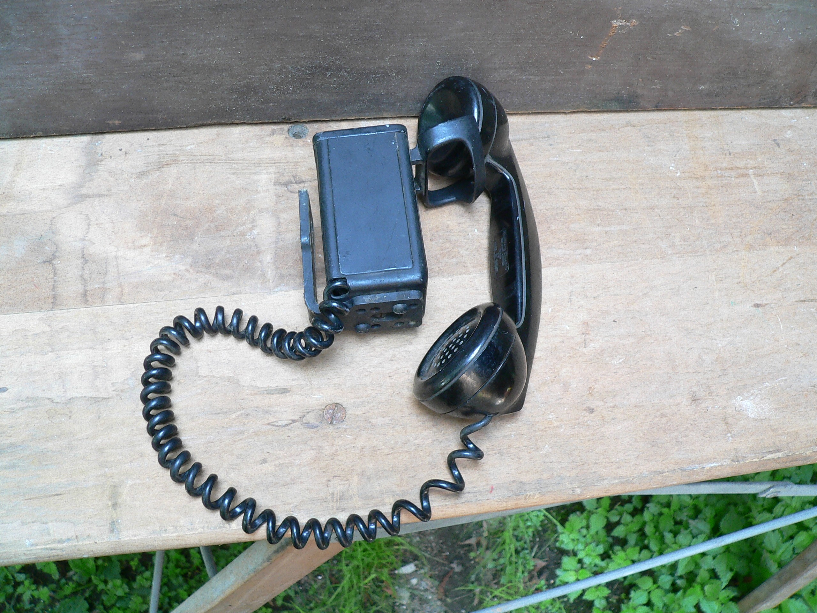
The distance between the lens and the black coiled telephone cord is fifty-four centimetres.
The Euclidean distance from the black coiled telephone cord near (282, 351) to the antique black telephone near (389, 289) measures eight centimetres.
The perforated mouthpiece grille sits fifty-three centimetres from the camera.
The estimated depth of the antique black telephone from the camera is fifty-three centimetres.
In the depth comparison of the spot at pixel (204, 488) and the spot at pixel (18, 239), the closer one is the spot at pixel (204, 488).
